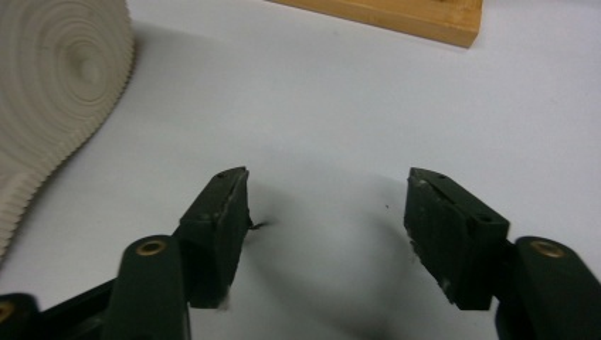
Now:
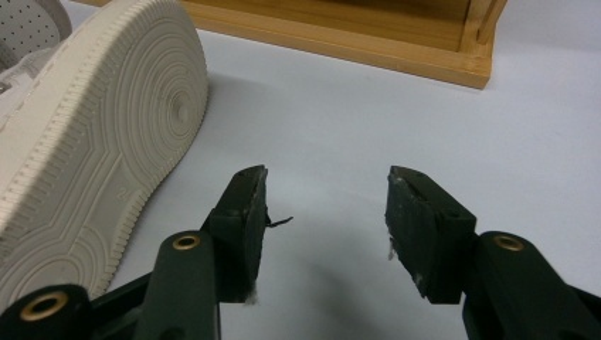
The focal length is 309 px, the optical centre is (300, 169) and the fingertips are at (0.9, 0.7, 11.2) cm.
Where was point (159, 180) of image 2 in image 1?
[59, 159]
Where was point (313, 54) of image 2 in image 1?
[267, 2]
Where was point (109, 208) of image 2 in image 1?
out of view
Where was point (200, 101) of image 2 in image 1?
[121, 57]
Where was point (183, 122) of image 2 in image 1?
[92, 83]
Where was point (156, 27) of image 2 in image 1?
out of view
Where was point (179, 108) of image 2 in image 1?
[81, 63]
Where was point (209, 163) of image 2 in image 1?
[136, 136]
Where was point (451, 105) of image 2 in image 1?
[433, 67]
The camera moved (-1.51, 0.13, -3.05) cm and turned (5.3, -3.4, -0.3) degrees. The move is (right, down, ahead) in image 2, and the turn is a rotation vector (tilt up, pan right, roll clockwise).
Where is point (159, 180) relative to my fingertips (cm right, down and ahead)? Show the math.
Same point in image 1: (59, 159)
Lens distortion: small
Without the rotation = (59, 159) rotated by (-5.3, 3.4, 0.3) degrees = (87, 186)
Shift in x = 87 - 159 = -72 px
Pixels from centre = 87 - 300 = -213 px
Depth = (focal length · move right - pixels from centre · move ahead) / shift = (309 · (-1.51) - (-213) · (-3.05)) / (-72) = (-466.59 - 649.65) / (-72) = -1116.24 / (-72) = 15.5 cm
Right of the camera = (x - centre x) · depth / focal length = (159 - 300) · 15.5 / 309 = -7.1 cm
Down from the camera = (y - centre y) · depth / focal length = (180 - 169) · 15.5 / 309 = 0.6 cm
Offset = (right, down, depth) - fingertips = (-7.1, 0.6, 15.5) - (0.9, 0.7, 11.2) = (-8.0, -0.1, 4.3) cm
Between the fingers? no
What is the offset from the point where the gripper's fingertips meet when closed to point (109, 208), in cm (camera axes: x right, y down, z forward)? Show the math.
Same point in image 1: out of view, so can't triangulate
Estimated depth ≈ 12.4 cm
Right of the camera = (x - centre x) · depth / focal length = (109 - 300) · 12.4 / 309 = -7.7 cm
Down from the camera = (y - centre y) · depth / focal length = (208 - 169) · 12.4 / 309 = 1.6 cm
Offset = (right, down, depth) - fingertips = (-7.7, 1.6, 12.4) - (0.9, 0.7, 11.2) = (-8.6, 0.9, 1.2) cm
Between the fingers? no
